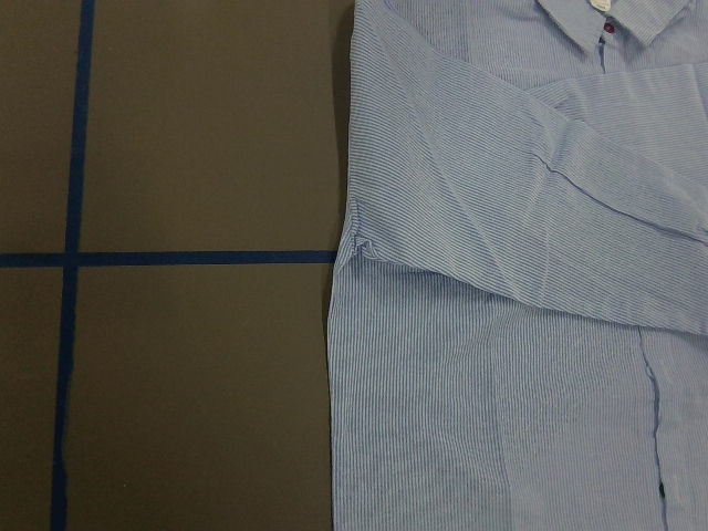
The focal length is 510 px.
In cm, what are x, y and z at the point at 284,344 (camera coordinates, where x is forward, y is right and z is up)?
(37.8, -5.1, -5.6)

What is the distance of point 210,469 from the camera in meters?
0.35

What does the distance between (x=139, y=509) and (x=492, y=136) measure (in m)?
0.39

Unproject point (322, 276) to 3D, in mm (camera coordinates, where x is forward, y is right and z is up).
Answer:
(394, -25, -6)

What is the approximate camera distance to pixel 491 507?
37.8cm

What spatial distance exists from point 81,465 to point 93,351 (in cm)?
7.4

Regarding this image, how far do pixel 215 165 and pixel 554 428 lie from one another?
33.3 centimetres

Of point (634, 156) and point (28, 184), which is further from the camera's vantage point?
point (634, 156)

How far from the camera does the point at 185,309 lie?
370mm

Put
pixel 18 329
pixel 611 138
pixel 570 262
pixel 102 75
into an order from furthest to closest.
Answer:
pixel 611 138, pixel 570 262, pixel 102 75, pixel 18 329

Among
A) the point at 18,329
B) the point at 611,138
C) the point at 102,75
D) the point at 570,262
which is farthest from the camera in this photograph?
the point at 611,138

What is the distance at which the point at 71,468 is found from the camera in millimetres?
336

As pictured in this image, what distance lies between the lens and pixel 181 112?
1.305 ft

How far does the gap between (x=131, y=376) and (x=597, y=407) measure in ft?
1.16

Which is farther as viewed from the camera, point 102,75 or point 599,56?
point 599,56

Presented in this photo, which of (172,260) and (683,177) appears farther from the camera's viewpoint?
(683,177)

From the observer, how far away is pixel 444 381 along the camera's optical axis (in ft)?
1.28

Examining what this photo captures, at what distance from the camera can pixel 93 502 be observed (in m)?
0.33

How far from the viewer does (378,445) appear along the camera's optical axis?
14.75 inches

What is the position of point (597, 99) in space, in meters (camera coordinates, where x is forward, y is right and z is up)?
(0.473, 0.224, 0.156)

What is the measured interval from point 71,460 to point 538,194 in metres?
0.40

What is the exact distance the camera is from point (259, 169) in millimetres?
401

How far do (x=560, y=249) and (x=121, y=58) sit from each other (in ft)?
1.26
